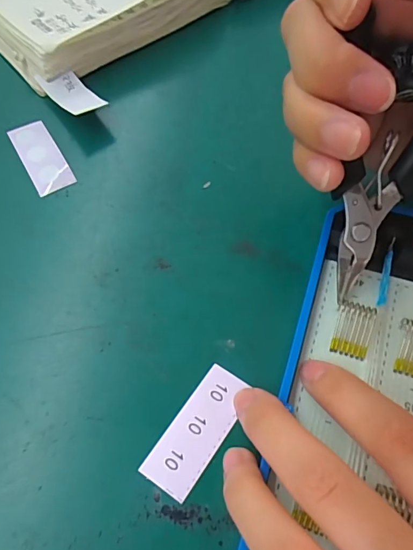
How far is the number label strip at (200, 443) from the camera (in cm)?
14.5
